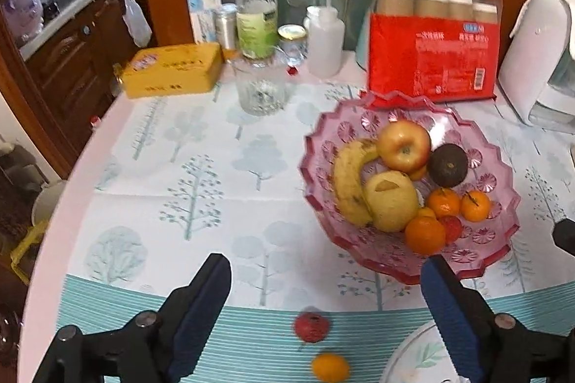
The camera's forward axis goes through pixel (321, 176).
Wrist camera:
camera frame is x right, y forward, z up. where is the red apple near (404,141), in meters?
(0.093, 0.332, 0.044)
